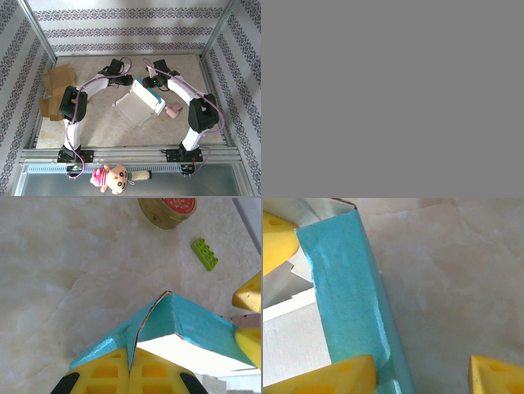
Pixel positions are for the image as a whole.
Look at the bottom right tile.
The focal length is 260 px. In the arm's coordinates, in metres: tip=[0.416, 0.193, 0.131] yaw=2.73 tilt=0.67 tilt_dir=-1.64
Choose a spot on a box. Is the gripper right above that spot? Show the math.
Box: at (276, 353)
Where the gripper would land: (458, 338)
Gap right in the image ≈ -0.176 m
Gap up in the image ≈ -0.017 m
Image right, in the arm's axes = (cos(yaw), sin(yaw)) = (cos(2.73), sin(2.73)) = (-0.916, 0.400)
Image up, in the arm's axes = (-sin(yaw), cos(yaw)) = (-0.400, -0.916)
Move = gap right · image right + gap up · image up = -0.176 · (-0.916, 0.400) + (-0.017) · (-0.400, -0.916) = (0.168, -0.055) m
New position = tip + move = (0.416, 0.193) + (0.168, -0.055) = (0.584, 0.138) m
Length of the move = √(0.168² + (-0.055)²) = 0.177 m
Lined up (within 0.02 m)? 0.177 ≥ 0.02, so no
